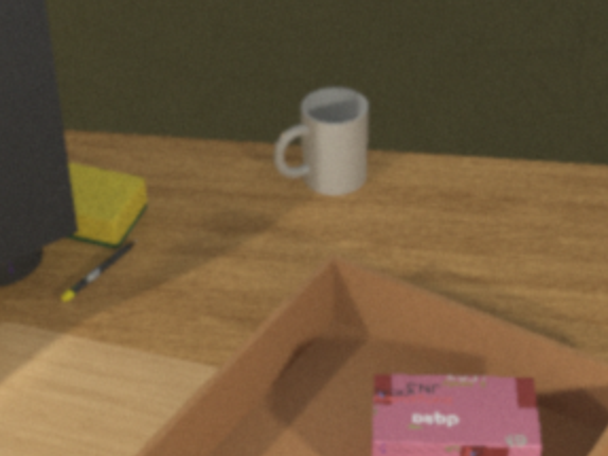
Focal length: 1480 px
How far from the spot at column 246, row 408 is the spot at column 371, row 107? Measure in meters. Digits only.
1.52

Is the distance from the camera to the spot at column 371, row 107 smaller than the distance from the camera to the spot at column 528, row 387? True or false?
false

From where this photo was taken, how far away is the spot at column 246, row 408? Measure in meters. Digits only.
1.26

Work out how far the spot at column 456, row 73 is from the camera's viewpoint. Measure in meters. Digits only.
2.81

